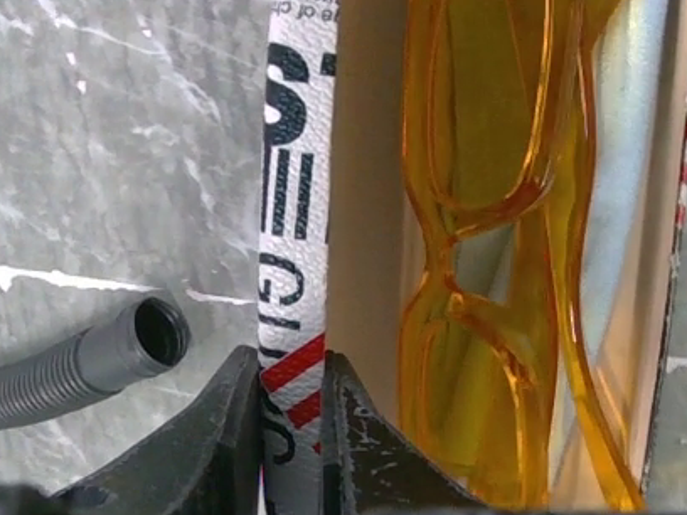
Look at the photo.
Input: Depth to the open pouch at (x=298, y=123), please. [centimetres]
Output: I'd say 11.6 cm.
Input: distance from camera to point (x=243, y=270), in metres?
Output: Approximately 0.228 m.
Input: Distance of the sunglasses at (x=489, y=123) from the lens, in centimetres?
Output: That's 15.7 cm.
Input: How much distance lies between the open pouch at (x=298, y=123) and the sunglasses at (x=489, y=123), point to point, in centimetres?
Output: About 5.7 cm apart.
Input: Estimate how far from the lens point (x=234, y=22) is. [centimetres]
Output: Approximately 21.5 cm.
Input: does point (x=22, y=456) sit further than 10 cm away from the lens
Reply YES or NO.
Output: YES
